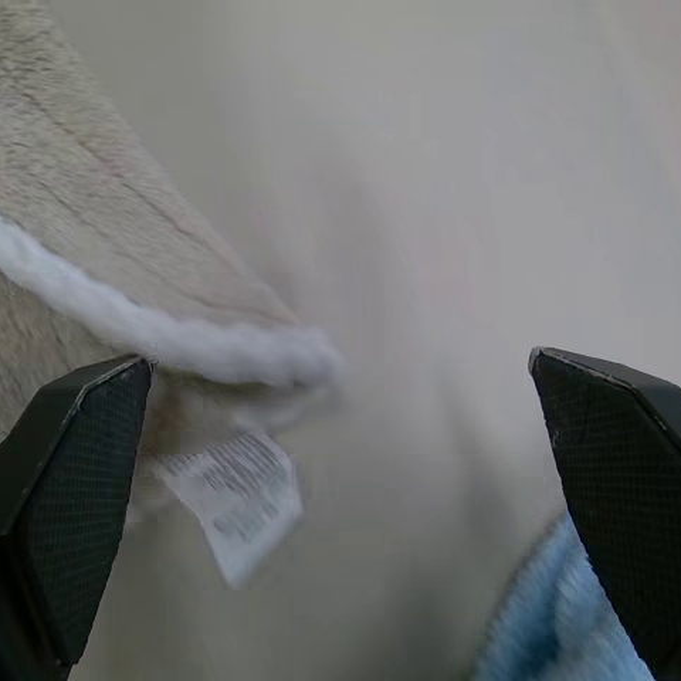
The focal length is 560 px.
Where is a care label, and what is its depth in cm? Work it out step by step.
Position in the image: (239, 497)
Edge pixels: (209, 446), (276, 546)
Span in pixels = √((276 - 209)² + (546 - 446)²) = 120 px
Real span ≈ 2.8 cm
Distance from the camera = focal length × real span / span in pixels = 560 × 2.8 / 120 = 13.1 cm
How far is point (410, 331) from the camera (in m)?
0.169
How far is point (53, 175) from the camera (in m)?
0.100
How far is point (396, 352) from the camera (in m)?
0.164
